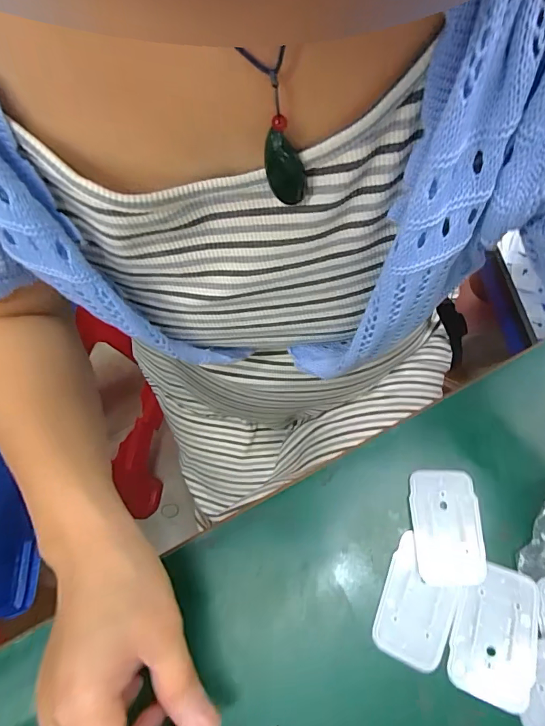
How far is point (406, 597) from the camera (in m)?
0.247
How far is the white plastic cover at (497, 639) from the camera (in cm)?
23.9
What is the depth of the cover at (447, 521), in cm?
26.6
